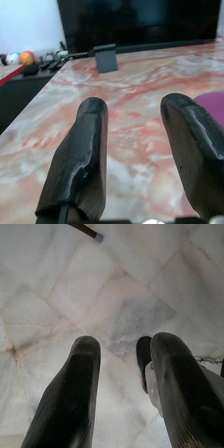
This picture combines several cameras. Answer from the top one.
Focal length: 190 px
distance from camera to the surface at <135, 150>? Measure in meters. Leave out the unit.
0.272

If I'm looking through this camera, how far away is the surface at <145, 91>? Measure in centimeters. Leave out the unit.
44.9

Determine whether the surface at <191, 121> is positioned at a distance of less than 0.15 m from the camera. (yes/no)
yes

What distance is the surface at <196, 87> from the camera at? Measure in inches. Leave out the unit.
16.9

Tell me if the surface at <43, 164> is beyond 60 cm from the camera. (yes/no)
no

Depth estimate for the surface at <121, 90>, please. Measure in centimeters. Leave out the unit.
47.2

